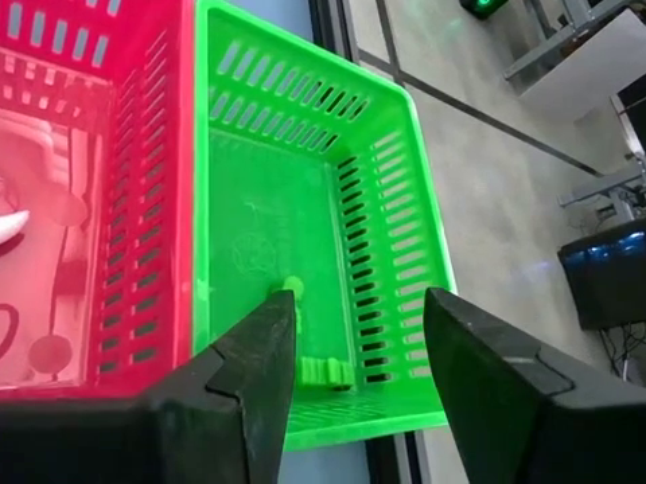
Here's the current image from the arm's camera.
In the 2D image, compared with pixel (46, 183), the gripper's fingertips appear lower.
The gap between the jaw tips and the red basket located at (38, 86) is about 14.9 centimetres.
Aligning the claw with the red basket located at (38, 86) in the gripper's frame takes 11.5 centimetres to the left and 5.3 centimetres up.
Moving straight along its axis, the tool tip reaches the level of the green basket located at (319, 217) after 12.1 centimetres.
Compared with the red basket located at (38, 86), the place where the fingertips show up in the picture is lower.
